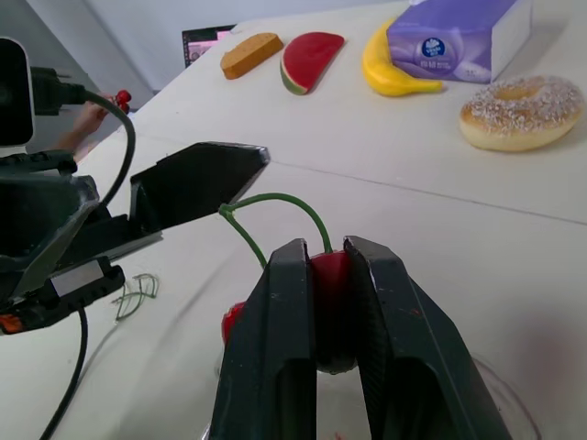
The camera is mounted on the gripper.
Operator: What's the spatial distance between the surface at (158, 223) and the surface at (71, 385)?
Robot: Just about 0.248 m.
Operator: What's the spatial distance between the surface at (144, 379) and the surface at (121, 408)?
Robot: Just about 0.026 m.
Operator: What's the spatial distance between the surface at (44, 102) and the surface at (338, 278)?
Robot: Just about 0.167 m.
Operator: Which is closest to the camera between the surface at (144, 379) and the surface at (158, 223)?
Robot: The surface at (158, 223).
Operator: Tell me how far into the scene the surface at (44, 102) sits, measured from the camera.
Robot: About 0.167 m.
Operator: Depth estimate for the surface at (121, 408), please.
Robot: Approximately 0.284 m.
Operator: State how much farther from the camera the surface at (71, 385) is than the surface at (338, 278).
Robot: 0.230 m, approximately.
Operator: Checking: how far is the surface at (334, 63) from my camera right now?
Robot: 0.520 m from the camera.
